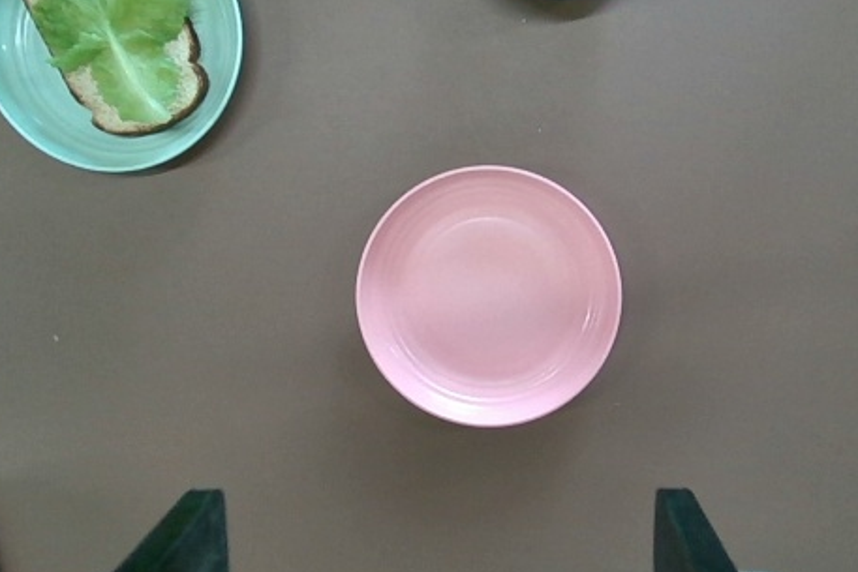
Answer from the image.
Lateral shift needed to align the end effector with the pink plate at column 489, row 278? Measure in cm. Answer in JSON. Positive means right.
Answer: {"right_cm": 1.0}
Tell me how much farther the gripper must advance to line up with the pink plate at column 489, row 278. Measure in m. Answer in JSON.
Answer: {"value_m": 0.402}
